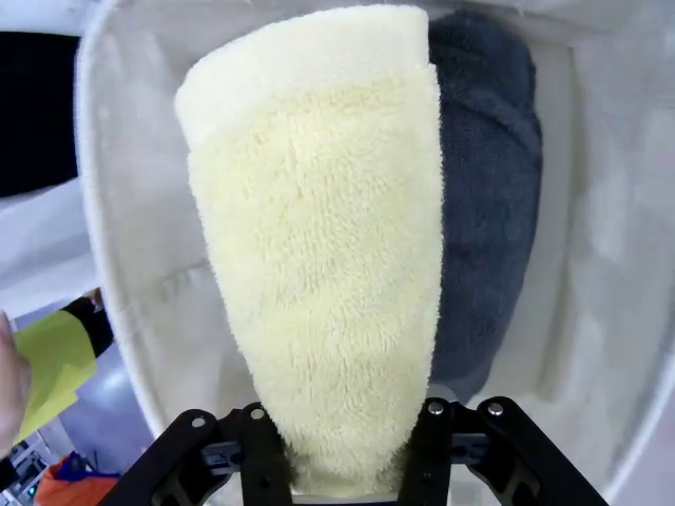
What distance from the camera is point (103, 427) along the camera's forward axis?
2119 mm

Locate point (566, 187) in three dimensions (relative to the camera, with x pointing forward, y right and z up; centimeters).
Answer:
(19.6, 13.7, 4.3)

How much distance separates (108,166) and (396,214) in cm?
12.4

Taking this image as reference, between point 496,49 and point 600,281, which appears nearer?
point 496,49

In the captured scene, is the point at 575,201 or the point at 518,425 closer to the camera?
the point at 518,425

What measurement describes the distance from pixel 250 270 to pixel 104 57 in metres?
0.117

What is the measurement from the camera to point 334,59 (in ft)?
0.245

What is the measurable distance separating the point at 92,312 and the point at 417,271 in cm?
181.8

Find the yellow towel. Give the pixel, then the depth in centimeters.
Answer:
[328, 265], 8.6 centimeters

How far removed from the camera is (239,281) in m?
0.092

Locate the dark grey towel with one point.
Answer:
[487, 211]

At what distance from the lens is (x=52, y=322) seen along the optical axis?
1279 millimetres

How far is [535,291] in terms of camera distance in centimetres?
22.2

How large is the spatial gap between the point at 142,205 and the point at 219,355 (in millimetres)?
105

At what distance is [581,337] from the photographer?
18.9cm

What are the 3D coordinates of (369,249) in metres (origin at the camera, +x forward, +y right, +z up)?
(0.086, 0.008, 0.002)

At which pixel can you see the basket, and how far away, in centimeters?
(117, 265), 14.7 centimeters

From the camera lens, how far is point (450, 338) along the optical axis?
16.8 cm

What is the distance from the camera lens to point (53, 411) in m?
1.110

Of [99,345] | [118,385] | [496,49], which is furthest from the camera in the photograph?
[118,385]
